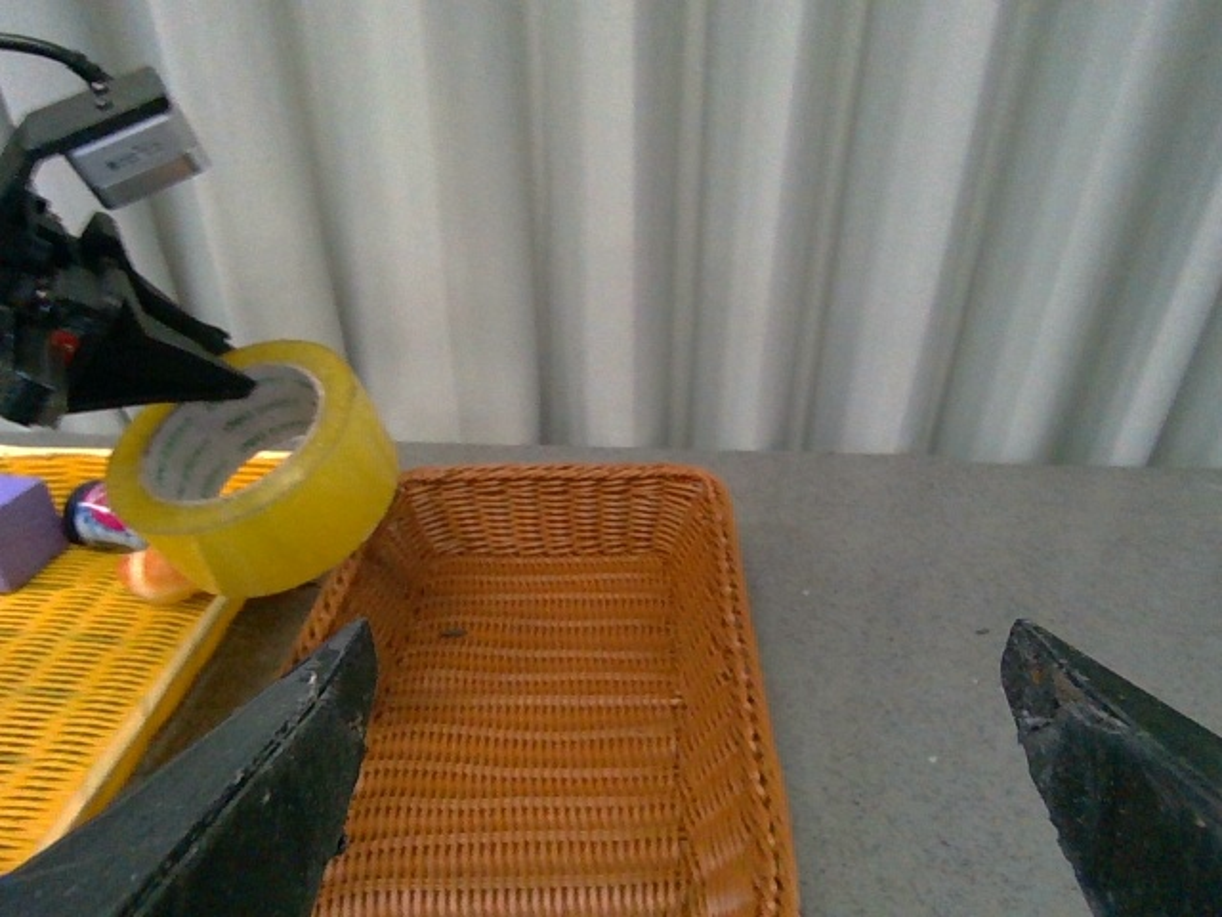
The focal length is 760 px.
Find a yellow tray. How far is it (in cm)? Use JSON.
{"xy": [100, 663], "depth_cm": 46.9}
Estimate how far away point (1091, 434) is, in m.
0.702
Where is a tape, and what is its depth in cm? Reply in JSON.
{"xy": [260, 539], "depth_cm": 30.0}
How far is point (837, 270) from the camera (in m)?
0.672
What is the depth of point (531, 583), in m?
0.528
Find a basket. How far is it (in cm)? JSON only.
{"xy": [569, 759], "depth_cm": 40.1}
